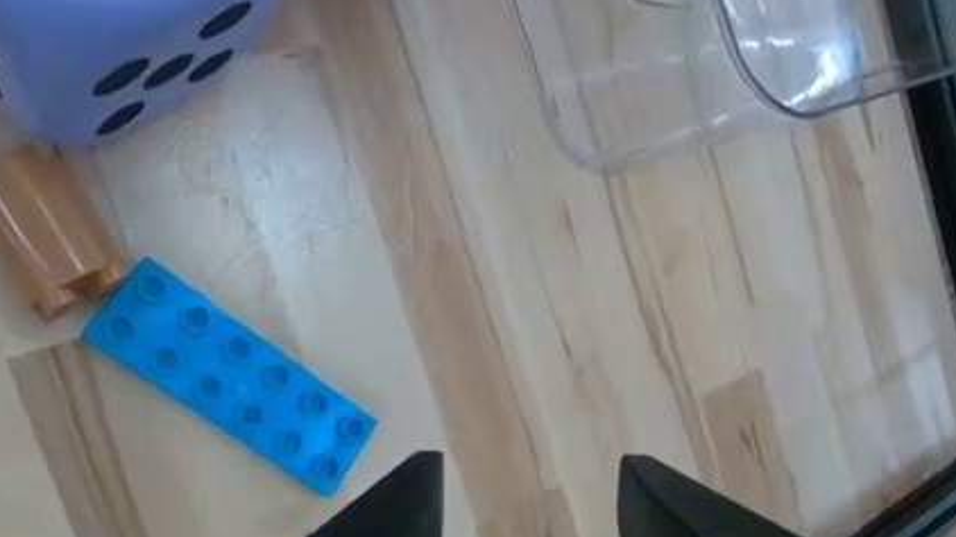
To point the jaws dead-on at the purple die, how much should they move horizontally and vertically in the gripper's own frame? In cm, please. Answer: 9.7 cm to the left, then 6.7 cm up
Is the blue brick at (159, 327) at a distance of less than 40 cm from the tips of the gripper fingers? Answer yes or no. Answer: yes
How far forward of the tool tip is the purple die, along the tool axis? In cm, please. Answer: 8.9 cm
